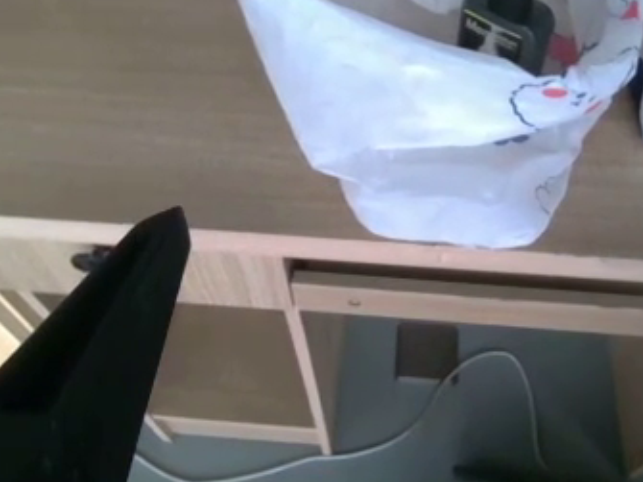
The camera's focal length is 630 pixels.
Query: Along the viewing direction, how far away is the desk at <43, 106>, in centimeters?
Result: 55 cm
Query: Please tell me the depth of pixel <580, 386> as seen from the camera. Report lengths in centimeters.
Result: 111 cm
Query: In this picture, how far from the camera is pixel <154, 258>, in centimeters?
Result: 11 cm
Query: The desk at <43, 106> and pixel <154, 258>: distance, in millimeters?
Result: 500 mm
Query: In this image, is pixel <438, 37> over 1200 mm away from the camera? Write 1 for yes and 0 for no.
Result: 0
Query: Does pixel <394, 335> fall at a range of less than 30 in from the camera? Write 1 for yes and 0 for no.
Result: 0
